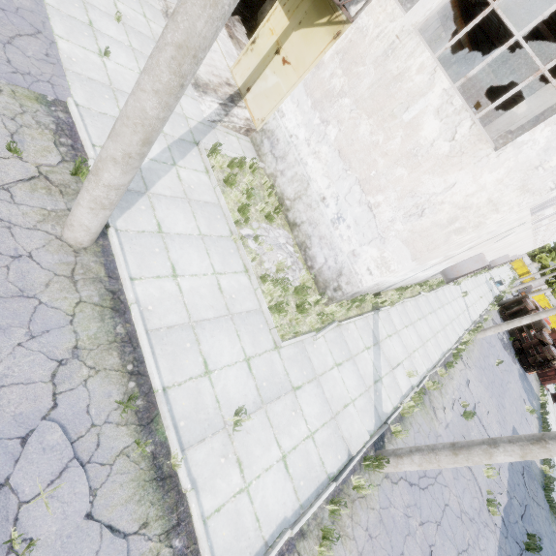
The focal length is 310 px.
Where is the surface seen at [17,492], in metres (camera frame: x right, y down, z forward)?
(-2.89, 2.38, 3.37)

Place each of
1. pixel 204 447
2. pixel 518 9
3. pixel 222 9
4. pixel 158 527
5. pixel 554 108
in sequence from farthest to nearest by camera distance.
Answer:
pixel 554 108
pixel 518 9
pixel 204 447
pixel 158 527
pixel 222 9

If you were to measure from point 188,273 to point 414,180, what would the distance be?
5.83 meters

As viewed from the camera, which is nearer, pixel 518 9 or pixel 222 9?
pixel 222 9

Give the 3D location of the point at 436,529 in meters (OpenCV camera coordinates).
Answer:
(4.29, 6.83, 8.32)

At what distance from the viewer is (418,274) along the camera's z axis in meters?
12.1

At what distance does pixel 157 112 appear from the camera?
11.3ft

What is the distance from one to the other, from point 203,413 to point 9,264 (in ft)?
12.0

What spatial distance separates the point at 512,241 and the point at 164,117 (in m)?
17.6

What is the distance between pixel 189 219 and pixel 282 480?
5.76 meters

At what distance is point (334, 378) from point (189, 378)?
14.1 ft

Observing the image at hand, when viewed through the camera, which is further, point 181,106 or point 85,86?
point 181,106

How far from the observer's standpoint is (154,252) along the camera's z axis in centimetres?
608

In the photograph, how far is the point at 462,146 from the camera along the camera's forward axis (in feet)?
23.1

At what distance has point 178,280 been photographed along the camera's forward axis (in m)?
6.18

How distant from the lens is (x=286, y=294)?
27.6 ft

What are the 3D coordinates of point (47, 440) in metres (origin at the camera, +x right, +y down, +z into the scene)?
(-2.80, 1.98, 3.70)

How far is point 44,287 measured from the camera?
448 centimetres

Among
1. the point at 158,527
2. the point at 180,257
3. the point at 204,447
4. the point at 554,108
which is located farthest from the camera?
the point at 554,108

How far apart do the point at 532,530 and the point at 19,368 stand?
18.9 m

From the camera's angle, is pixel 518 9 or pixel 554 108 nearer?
pixel 518 9

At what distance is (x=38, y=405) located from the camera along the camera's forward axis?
383 cm

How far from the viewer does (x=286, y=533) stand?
5.17 metres
